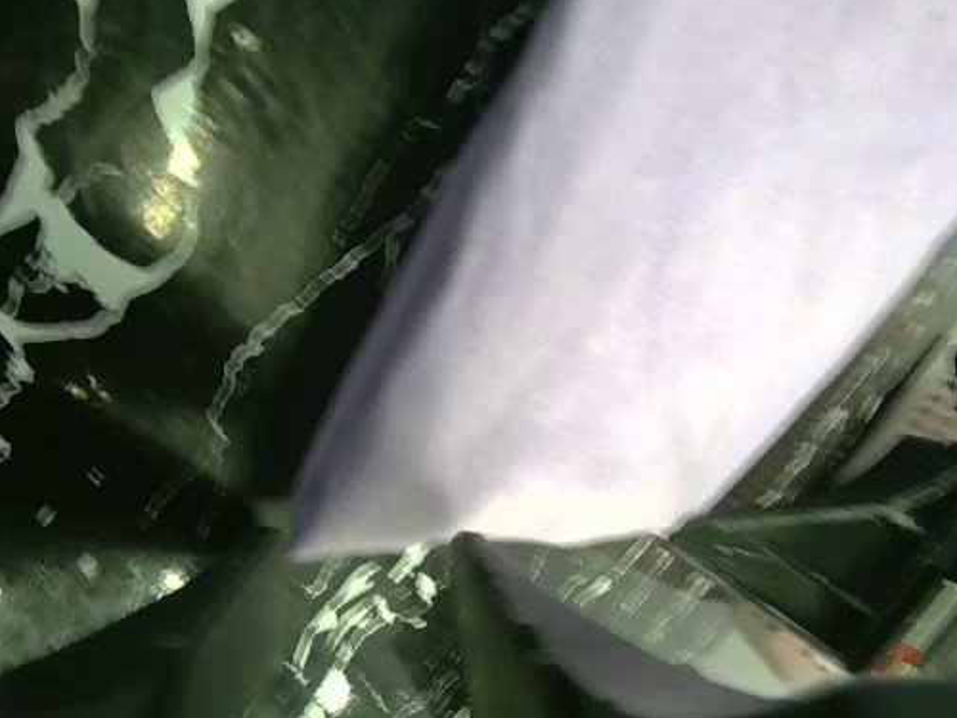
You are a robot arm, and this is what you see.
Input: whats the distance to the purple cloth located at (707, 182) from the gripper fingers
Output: About 105 millimetres from the purple cloth located at (707, 182).
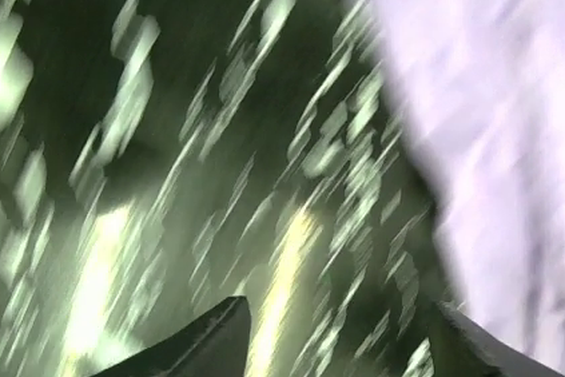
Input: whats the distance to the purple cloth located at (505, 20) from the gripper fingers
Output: About 278 millimetres from the purple cloth located at (505, 20).
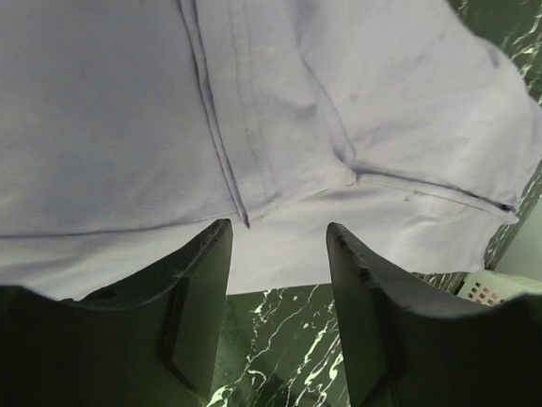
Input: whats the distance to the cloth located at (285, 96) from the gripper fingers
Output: About 76 millimetres from the cloth located at (285, 96).
